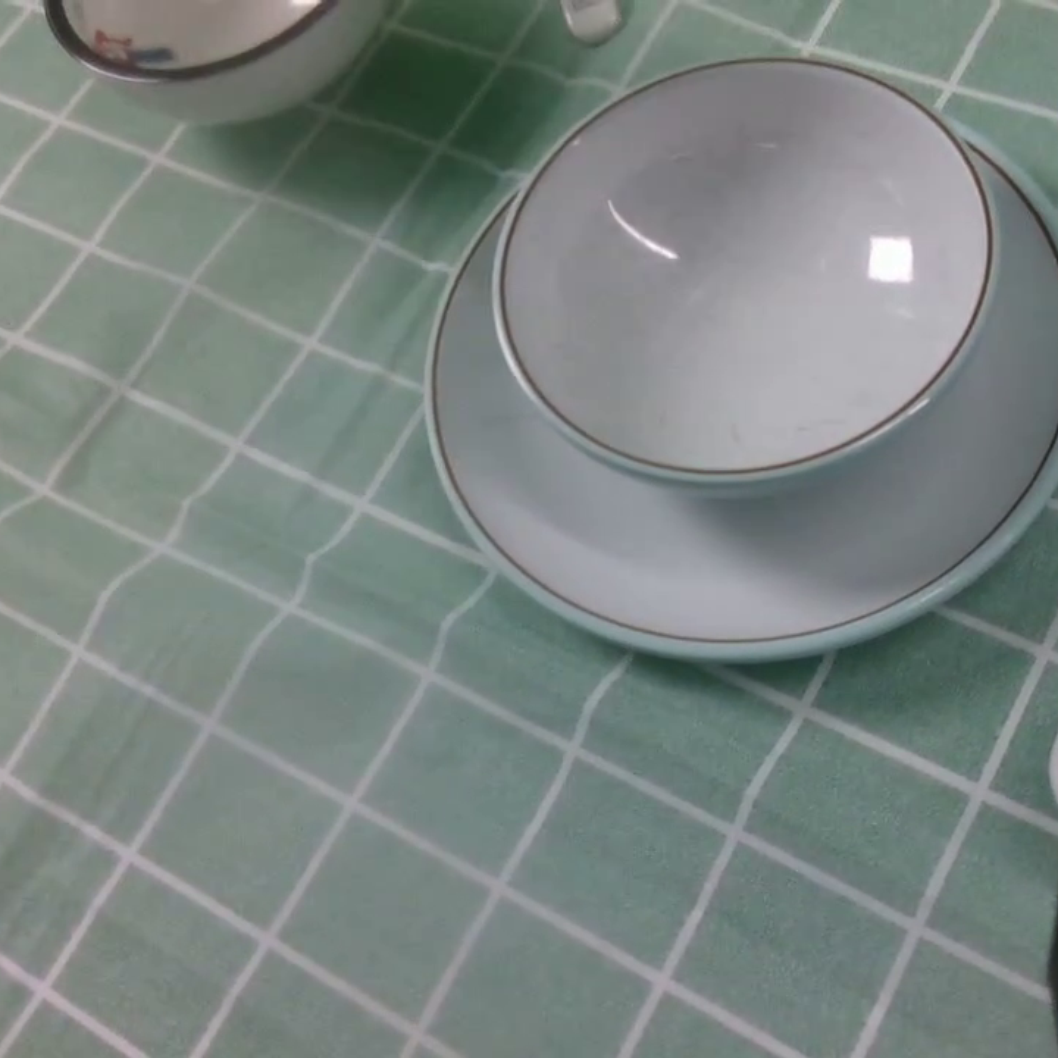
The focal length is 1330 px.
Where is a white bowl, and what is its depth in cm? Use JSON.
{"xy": [751, 237], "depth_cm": 37.7}
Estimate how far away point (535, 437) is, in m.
0.375
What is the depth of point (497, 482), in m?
0.369
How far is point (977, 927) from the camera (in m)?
0.314
